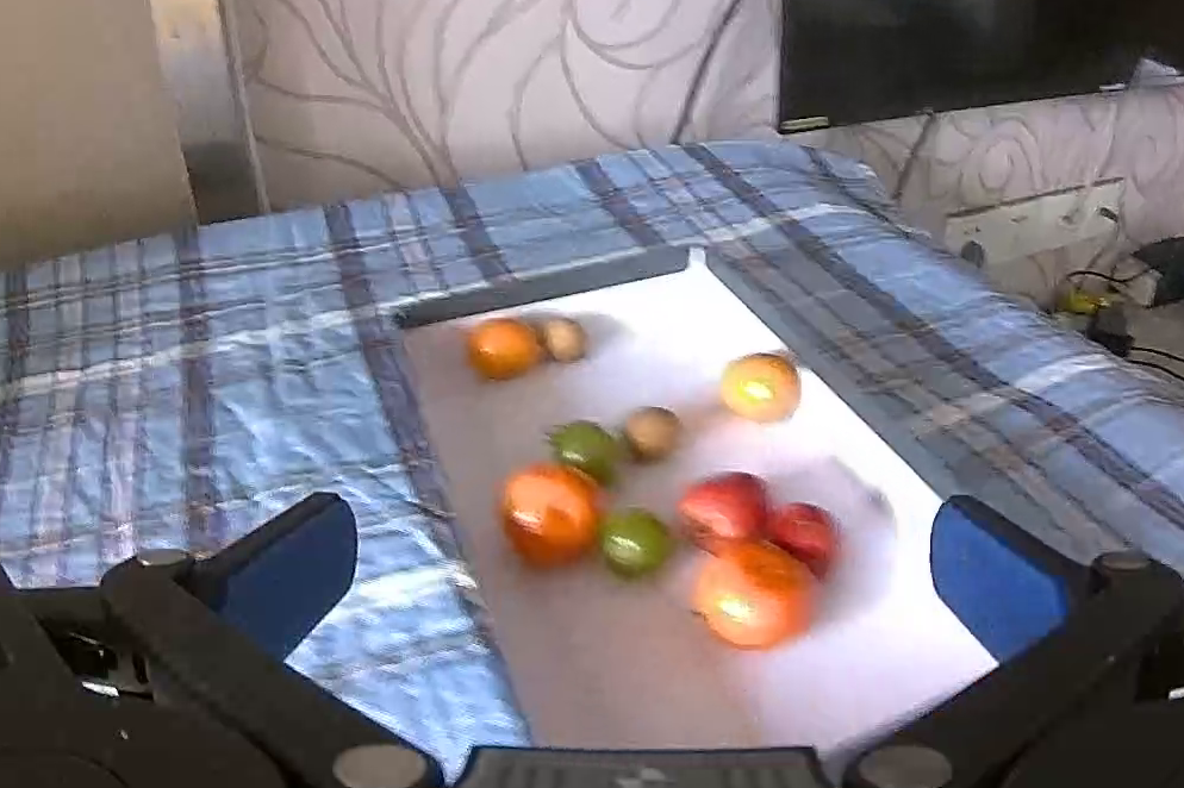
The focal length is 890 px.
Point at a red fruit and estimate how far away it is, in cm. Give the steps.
Pixel: (802, 529)
Edges: (777, 510), (837, 556)
Span in the image = sqrt((837 - 777)^2 + (556 - 510)^2) = 76 px
Physical span: about 2.8 cm
Depth = focal length * physical span / span in the image = 890 * 2.8 / 76 = 32.8 cm
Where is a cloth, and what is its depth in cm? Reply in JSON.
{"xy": [61, 416], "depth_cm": 42.4}
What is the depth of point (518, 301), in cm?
46.6
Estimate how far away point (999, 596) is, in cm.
11.1
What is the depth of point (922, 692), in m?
0.278
